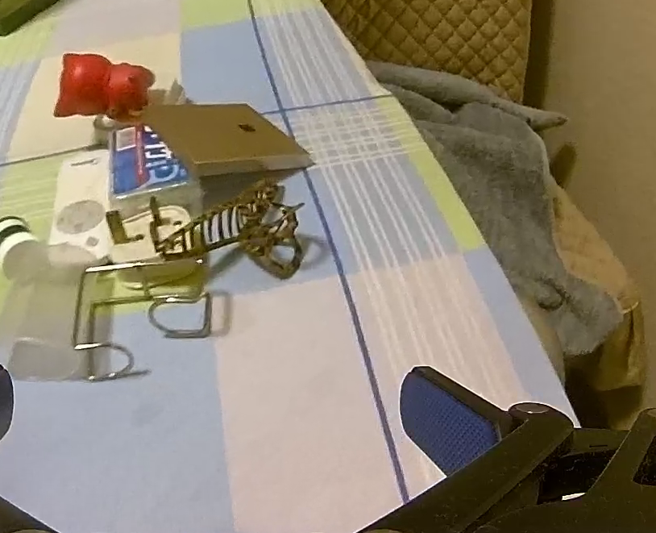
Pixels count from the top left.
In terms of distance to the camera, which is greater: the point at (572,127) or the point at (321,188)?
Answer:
point at (572,127)
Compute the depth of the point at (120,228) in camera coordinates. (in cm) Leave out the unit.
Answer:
33.2
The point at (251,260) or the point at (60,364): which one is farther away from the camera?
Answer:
point at (251,260)
